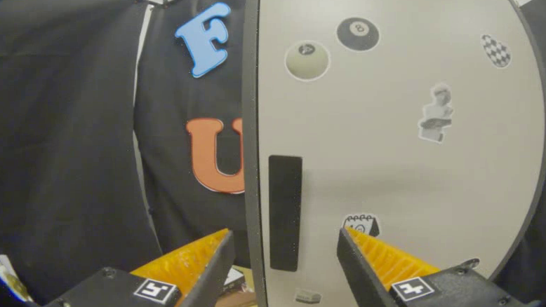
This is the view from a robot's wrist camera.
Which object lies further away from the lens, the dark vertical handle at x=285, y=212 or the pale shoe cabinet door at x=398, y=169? dark vertical handle
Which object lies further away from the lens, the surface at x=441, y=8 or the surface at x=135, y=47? surface at x=135, y=47
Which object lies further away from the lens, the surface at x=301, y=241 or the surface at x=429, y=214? surface at x=301, y=241
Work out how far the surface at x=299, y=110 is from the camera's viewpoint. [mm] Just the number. 228
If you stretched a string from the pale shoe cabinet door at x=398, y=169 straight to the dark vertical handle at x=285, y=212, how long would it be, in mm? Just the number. 135
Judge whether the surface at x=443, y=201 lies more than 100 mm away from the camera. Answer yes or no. yes
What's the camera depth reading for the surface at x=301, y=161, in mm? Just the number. 234
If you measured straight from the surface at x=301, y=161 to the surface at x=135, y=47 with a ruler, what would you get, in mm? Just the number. 1072
